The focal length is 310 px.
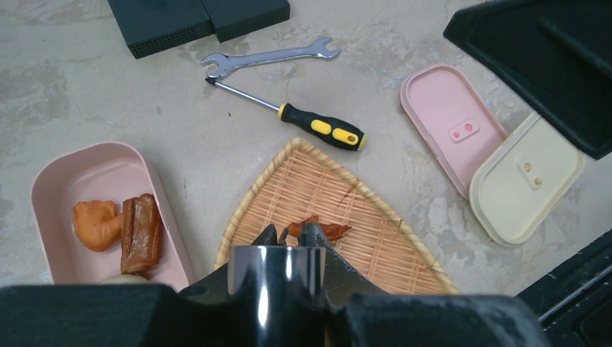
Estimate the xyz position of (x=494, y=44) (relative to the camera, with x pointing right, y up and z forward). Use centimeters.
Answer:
(7.7, 5.5, 12.8)

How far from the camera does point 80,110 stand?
13.57 inches

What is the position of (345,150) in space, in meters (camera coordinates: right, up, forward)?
(0.040, 0.031, 0.365)

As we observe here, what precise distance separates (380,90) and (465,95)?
0.367 ft

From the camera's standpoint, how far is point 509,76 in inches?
5.04

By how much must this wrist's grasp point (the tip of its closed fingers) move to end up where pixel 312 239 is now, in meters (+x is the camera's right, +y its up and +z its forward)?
(0.009, 0.000, -0.029)

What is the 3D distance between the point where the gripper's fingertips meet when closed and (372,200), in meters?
0.189

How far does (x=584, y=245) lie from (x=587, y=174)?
0.094 metres

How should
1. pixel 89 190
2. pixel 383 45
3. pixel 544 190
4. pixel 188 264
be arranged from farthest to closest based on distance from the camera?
pixel 383 45 > pixel 544 190 > pixel 89 190 > pixel 188 264

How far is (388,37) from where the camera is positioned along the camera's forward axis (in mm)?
422

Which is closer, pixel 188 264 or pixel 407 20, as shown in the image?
pixel 188 264

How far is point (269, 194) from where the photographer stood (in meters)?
0.318

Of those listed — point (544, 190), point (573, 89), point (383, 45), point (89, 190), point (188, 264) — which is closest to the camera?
point (573, 89)

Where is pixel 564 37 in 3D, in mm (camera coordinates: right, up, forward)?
(92, 50, 112)

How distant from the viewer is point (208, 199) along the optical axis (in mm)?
332

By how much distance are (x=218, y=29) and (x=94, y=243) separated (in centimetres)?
26.7

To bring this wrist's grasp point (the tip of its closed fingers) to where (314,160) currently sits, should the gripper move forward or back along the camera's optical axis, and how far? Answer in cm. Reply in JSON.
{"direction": "forward", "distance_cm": 17.5}

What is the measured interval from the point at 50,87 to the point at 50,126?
1.98 inches

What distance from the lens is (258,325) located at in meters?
0.068

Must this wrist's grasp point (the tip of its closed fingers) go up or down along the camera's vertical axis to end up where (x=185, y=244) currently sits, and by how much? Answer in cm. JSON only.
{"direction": "down", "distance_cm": 4.6}

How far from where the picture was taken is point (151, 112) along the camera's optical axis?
0.353 metres

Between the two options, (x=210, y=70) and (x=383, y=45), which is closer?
(x=210, y=70)

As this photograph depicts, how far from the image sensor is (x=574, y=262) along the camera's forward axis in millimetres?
356

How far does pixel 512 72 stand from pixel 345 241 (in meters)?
0.232

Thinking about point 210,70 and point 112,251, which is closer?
point 112,251

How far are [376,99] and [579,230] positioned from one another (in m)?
0.291

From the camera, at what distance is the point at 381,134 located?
1.238 ft
